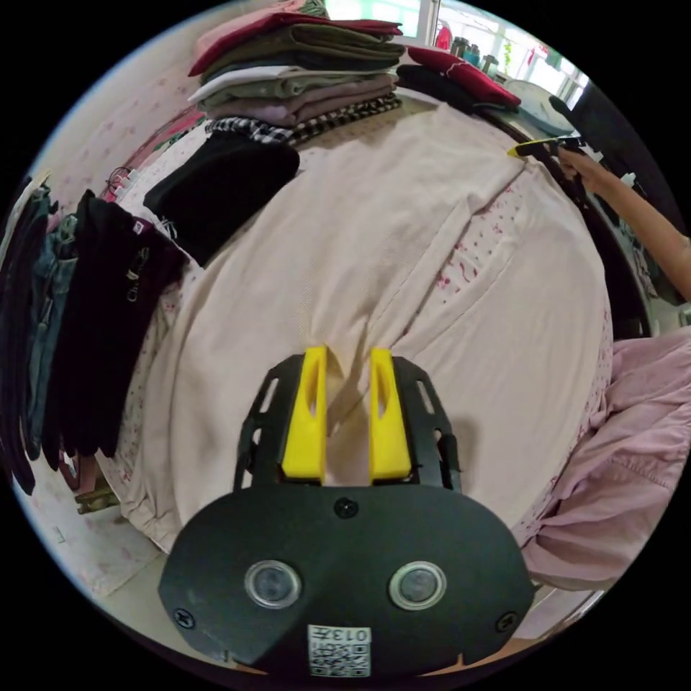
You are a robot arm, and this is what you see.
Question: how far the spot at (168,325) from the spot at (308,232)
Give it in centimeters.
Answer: roughly 23 centimeters

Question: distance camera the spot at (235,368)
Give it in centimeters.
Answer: roughly 21 centimeters

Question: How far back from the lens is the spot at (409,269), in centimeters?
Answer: roughly 21 centimeters

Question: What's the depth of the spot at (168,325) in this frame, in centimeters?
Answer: roughly 22 centimeters

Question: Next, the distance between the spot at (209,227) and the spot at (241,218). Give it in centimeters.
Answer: roughly 5 centimeters

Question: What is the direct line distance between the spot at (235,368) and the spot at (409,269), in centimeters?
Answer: roughly 22 centimeters

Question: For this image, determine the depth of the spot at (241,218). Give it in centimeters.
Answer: roughly 22 centimeters

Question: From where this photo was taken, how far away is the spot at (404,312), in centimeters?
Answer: roughly 20 centimeters

